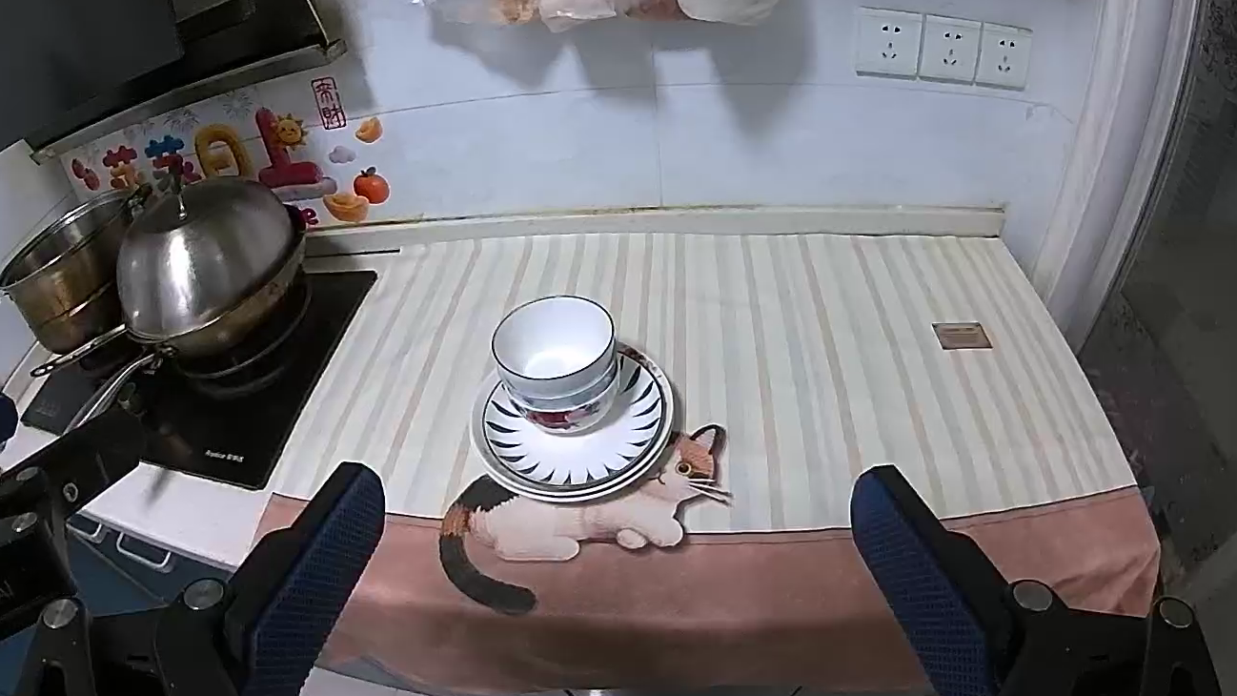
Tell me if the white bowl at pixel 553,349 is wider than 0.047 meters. yes
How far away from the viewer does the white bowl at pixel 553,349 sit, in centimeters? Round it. I'd say 58 centimeters.
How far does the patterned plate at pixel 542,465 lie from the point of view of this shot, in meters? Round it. 0.54 meters, roughly.
